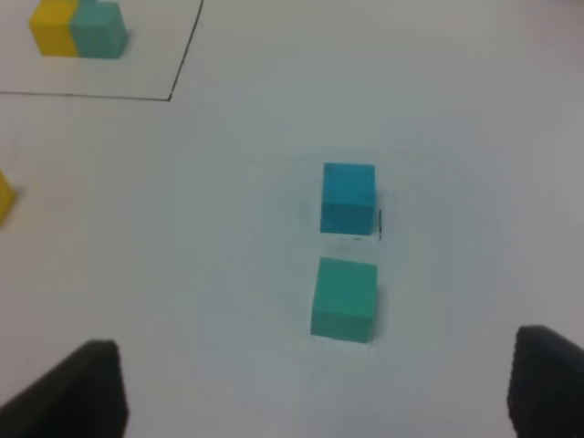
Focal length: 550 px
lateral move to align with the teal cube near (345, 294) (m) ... right by 0.04
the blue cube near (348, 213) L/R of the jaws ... right
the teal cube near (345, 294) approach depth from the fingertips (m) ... 0.22
